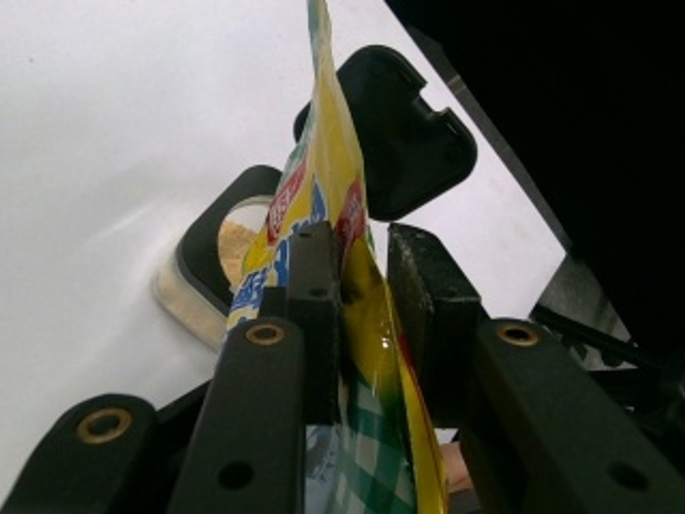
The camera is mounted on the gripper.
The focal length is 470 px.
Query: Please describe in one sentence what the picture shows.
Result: A black gripper holds a yellow, blue and green printed bag above a white table, on which a black-rimmed container and a black lid are resting.
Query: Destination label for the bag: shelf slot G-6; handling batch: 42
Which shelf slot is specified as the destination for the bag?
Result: Shelf slot G-6
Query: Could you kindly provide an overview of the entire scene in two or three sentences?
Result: The view looks past the dark jaws of a gripper that is grasping a colourful flexible package. Beyond it, on a white tabletop, are a container with a black rim holding a light tan substance and a separate black piece with a notch in its edge. The area beyond the table on the right is mostly dark.
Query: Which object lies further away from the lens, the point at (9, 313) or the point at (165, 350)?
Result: I think the point at (165, 350).
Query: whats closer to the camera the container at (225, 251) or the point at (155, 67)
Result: the container at (225, 251)
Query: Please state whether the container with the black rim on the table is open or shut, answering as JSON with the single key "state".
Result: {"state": "open"}
